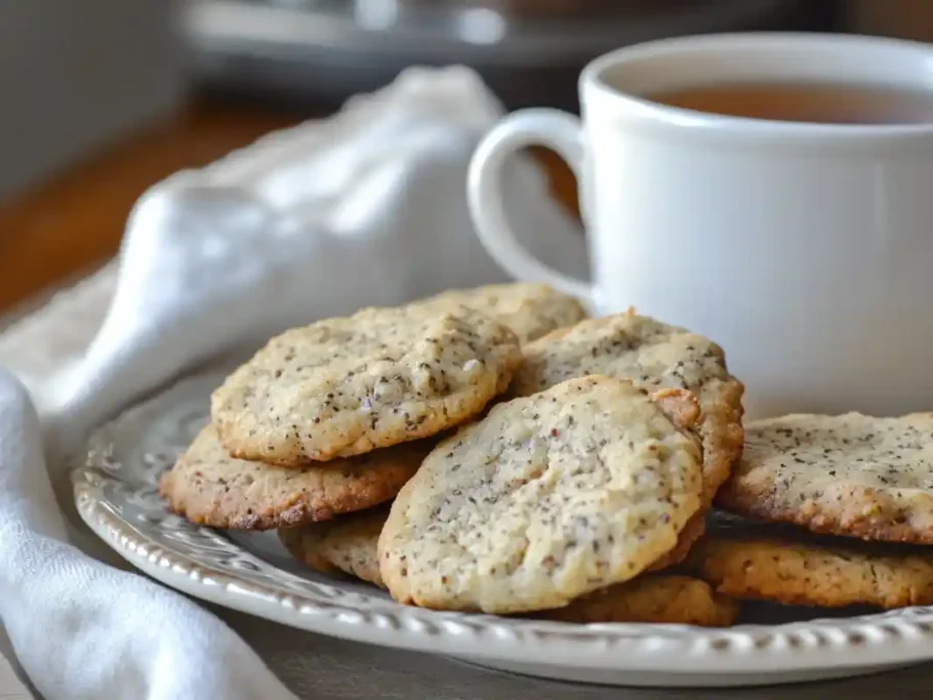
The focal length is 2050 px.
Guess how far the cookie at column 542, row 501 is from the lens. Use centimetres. roughly 34.9 cm
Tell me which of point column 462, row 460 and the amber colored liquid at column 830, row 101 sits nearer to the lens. point column 462, row 460
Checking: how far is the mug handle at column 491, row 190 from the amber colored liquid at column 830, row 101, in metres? roughly 0.084 m
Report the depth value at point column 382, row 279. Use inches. roughly 19.9 in
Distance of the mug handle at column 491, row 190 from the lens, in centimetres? roughly 48.1 cm
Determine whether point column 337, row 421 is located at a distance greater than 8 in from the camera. yep
